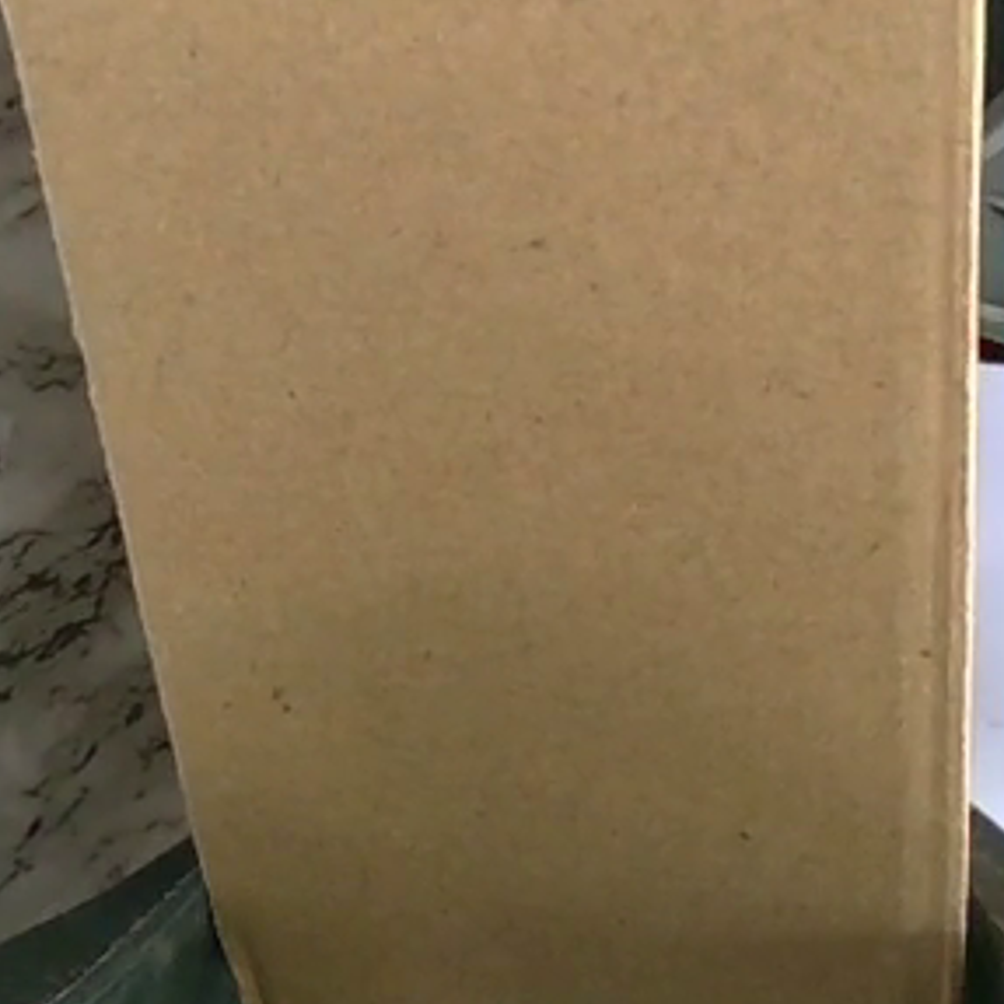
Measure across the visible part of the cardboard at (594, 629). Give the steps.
Physical size ~ 6.0 cm
Edge pixels: (152, 629), (963, 629)
Size in the image = 963 - 152 = 811 px
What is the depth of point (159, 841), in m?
0.168
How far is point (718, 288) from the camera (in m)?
0.089
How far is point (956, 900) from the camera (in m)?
0.104
